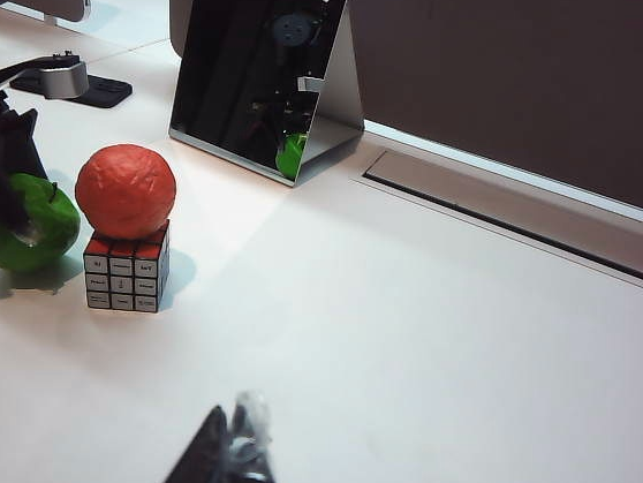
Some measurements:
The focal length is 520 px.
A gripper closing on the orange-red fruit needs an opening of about 72 millimeters.
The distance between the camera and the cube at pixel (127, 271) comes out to 411 millimeters.
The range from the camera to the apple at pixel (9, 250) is 414 millimeters.
